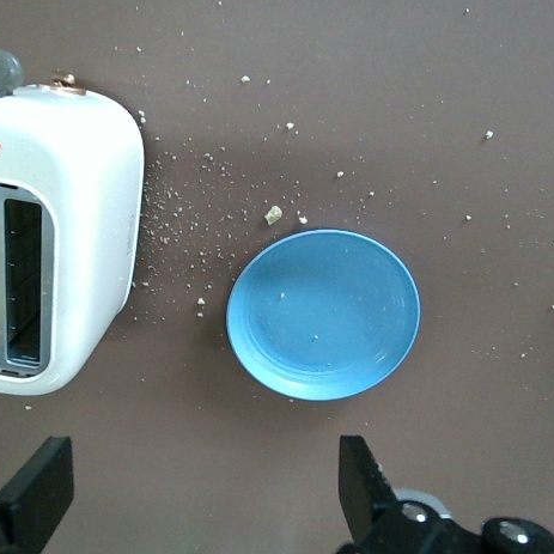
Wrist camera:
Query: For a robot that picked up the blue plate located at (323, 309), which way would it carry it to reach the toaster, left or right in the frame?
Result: Left.
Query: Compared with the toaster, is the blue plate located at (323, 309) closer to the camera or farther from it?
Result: Farther.
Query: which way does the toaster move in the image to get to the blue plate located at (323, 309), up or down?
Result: Down.
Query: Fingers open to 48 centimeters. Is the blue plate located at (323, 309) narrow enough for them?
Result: Yes.
